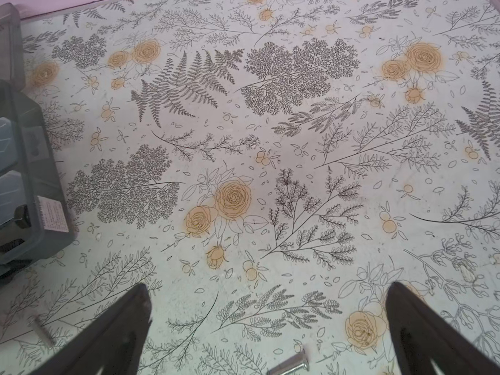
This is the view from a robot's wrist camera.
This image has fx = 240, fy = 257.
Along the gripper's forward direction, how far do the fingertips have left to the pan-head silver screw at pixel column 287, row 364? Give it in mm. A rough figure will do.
about 50 mm
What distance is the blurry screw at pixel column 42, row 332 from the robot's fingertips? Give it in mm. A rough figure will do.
about 272 mm
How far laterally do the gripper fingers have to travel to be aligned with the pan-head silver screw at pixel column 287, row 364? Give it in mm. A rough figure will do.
right: 16 mm
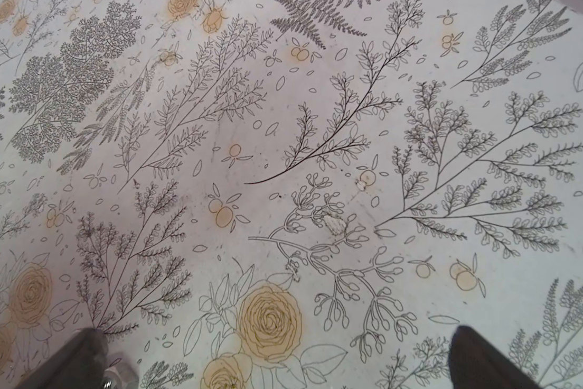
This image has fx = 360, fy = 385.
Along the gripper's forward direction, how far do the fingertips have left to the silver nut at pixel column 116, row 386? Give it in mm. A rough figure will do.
about 72 mm
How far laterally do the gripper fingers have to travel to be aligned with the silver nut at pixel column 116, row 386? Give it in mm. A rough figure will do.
left: 100 mm
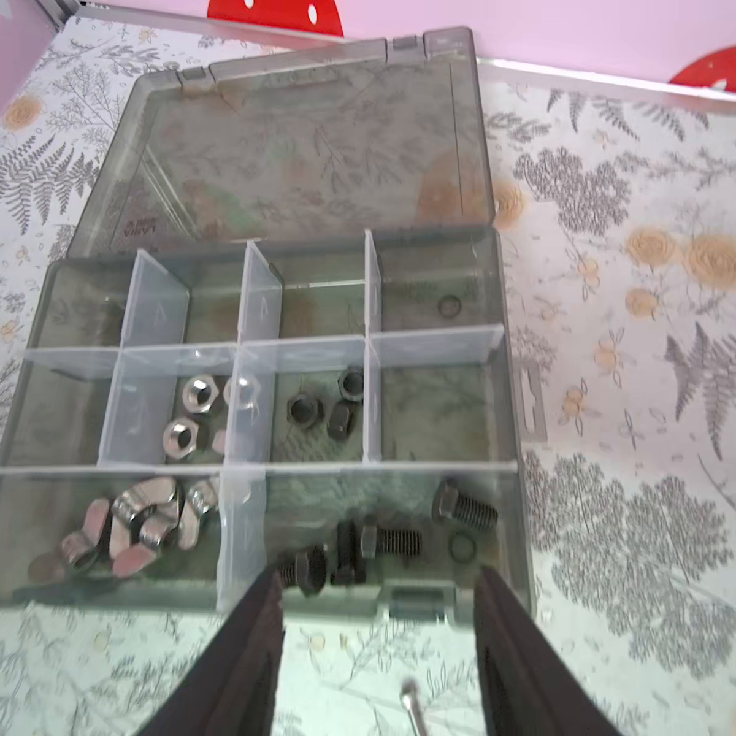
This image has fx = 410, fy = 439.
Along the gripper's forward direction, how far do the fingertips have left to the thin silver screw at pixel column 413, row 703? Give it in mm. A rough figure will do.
about 58 mm
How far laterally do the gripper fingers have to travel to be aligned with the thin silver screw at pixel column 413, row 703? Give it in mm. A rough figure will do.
right: 18 mm
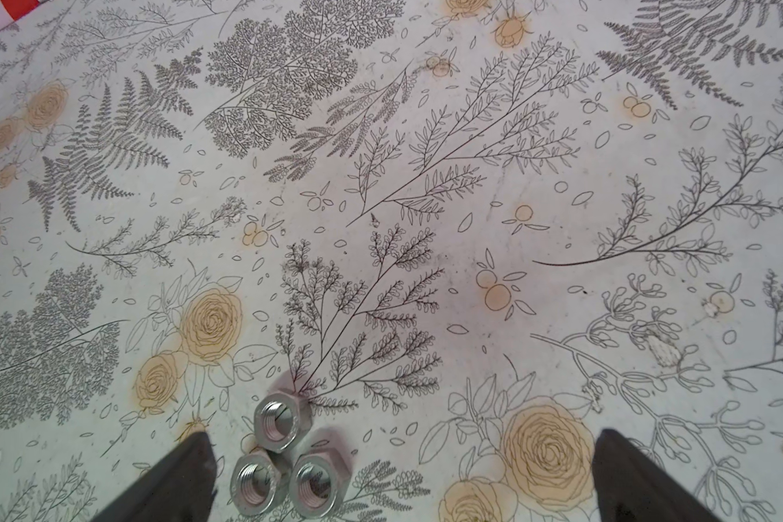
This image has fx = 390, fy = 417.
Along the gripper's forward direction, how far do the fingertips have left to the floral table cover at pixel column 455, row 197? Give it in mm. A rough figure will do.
about 135 mm
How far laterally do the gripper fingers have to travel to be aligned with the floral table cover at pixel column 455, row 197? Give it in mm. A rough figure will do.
right: 26 mm
